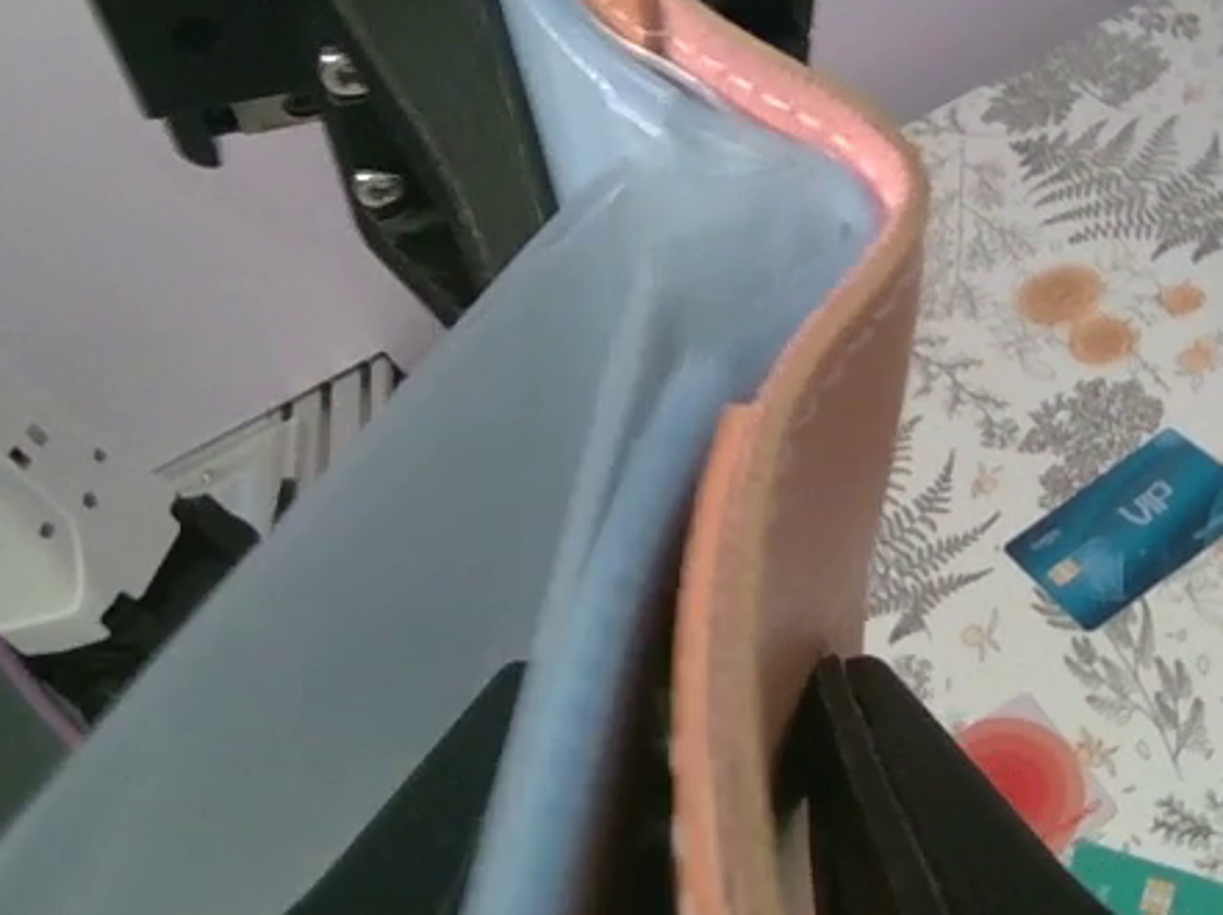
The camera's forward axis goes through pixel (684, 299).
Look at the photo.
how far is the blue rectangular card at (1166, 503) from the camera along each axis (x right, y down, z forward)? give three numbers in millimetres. (184, 78, 454)
